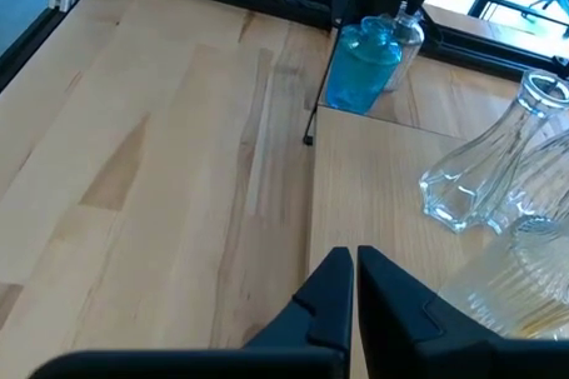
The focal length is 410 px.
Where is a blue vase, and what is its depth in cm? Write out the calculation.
Position in the image: (367, 56)
Edges: (333, 55), (392, 73)
Span in pixels = √((392 - 333)² + (73 - 55)²) = 62 px
Physical span ≈ 6.4 cm
Depth = focal length × physical span / span in pixels = 410 × 6.4 / 62 = 42.3 cm
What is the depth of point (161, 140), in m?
0.372
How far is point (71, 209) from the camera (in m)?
0.308
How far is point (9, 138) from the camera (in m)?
0.331
